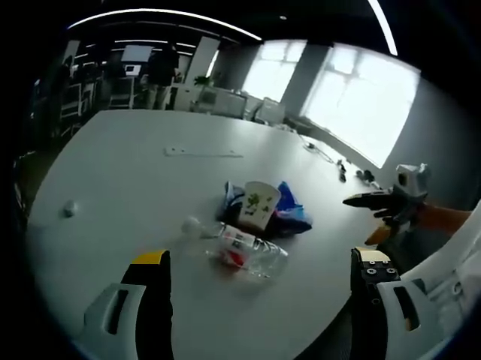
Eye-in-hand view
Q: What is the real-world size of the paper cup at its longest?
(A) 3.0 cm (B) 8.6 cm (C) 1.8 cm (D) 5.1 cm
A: B
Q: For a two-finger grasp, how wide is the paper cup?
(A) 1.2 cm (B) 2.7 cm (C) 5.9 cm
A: C
